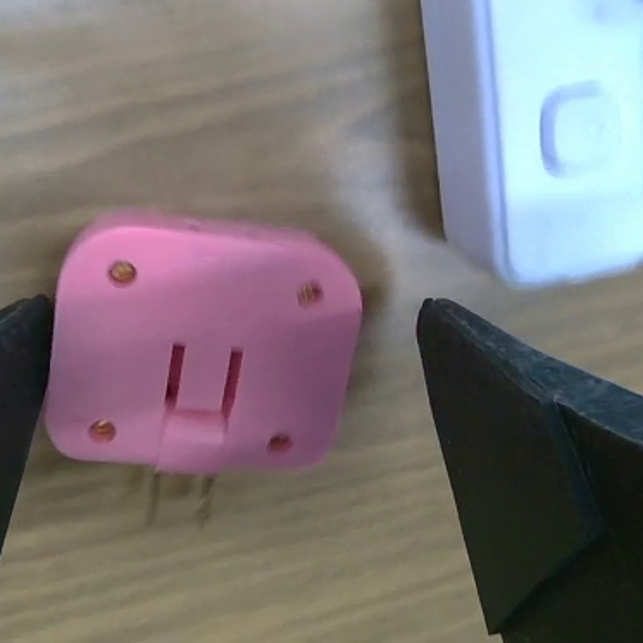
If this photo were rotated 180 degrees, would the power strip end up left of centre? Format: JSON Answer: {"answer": "yes"}
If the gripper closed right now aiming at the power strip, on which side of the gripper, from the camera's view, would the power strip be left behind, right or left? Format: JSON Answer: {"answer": "right"}
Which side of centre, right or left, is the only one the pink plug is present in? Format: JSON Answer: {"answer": "left"}
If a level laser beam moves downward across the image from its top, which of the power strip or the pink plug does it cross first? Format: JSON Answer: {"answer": "the power strip"}
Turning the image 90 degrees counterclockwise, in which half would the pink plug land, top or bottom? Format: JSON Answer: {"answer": "bottom"}
